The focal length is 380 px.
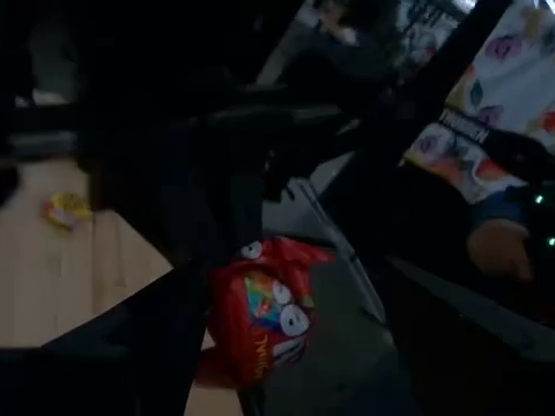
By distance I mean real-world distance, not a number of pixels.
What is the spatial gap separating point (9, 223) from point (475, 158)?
2.23 meters

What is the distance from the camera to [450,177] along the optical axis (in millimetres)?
2240

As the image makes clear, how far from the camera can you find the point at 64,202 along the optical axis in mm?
606

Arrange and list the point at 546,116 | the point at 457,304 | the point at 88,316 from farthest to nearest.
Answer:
the point at 546,116, the point at 88,316, the point at 457,304

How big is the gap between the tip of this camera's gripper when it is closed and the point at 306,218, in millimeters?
2650

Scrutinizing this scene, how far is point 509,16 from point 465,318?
2.58 metres

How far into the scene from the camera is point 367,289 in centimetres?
229.2

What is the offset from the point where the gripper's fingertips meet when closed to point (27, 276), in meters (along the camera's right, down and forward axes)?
(-0.348, 0.074, 0.385)

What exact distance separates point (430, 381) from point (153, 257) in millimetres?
618

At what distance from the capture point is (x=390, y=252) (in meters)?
2.49

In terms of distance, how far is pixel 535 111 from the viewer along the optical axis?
1962 millimetres

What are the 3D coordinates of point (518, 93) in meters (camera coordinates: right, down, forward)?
(1.280, -0.611, 2.021)

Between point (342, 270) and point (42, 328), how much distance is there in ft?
6.58

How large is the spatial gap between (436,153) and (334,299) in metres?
1.08

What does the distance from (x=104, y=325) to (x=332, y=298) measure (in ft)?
6.97

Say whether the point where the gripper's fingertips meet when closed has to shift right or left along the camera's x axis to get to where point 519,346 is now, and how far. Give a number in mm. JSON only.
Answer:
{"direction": "right", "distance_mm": 33}

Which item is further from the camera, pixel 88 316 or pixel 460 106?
pixel 460 106

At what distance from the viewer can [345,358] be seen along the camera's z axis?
1826mm

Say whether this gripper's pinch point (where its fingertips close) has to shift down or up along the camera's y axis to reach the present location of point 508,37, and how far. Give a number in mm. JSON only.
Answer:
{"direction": "up", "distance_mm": 949}

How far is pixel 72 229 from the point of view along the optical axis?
586 millimetres

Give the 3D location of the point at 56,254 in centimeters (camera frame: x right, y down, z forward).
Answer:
(-32.9, 7.0, 54.0)

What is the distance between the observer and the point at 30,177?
0.61 meters

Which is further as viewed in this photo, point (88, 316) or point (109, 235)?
point (109, 235)

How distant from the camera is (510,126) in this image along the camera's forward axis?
203.6 centimetres

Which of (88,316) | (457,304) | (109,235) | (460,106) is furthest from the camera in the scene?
(460,106)

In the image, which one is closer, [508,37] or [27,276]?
[27,276]

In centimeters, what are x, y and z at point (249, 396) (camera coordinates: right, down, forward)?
(-4.4, 29.2, 57.1)
